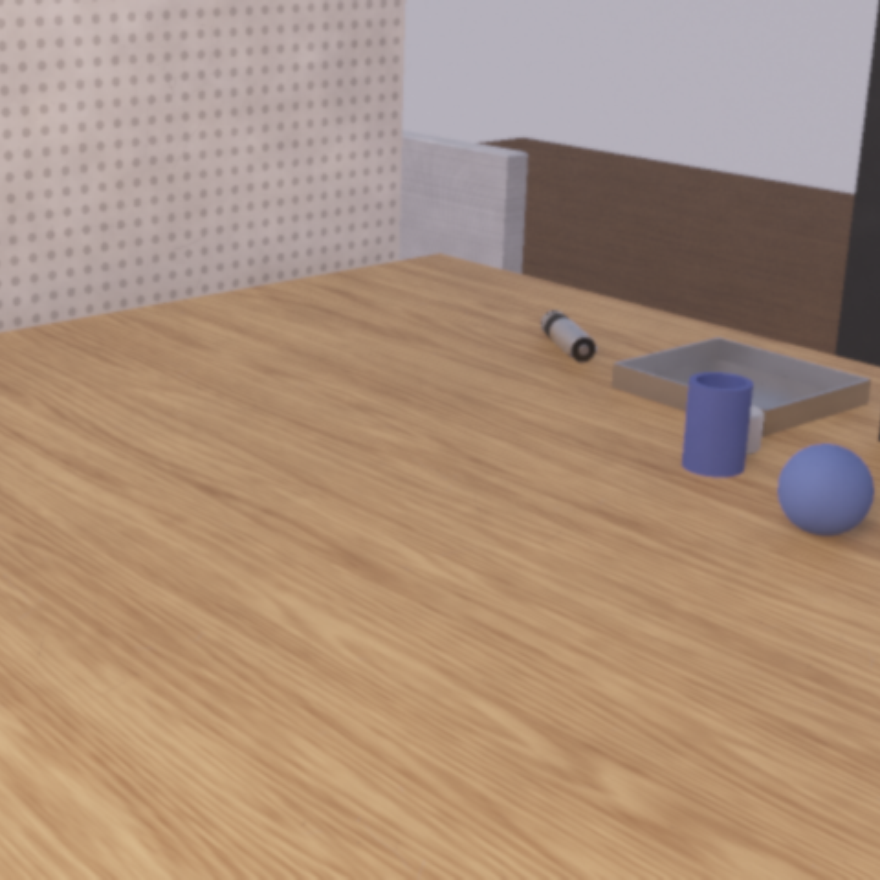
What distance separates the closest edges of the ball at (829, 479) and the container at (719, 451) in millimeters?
55 mm.
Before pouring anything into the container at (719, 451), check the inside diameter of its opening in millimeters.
25 mm.
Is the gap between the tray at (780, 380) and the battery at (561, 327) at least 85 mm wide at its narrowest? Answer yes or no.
No.
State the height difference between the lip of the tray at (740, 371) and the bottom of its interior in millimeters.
13 mm.
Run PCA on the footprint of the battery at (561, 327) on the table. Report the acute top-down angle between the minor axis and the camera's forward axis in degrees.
77 deg.
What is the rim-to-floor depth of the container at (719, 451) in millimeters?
44 mm.
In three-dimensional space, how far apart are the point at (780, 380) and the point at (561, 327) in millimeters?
142 mm.
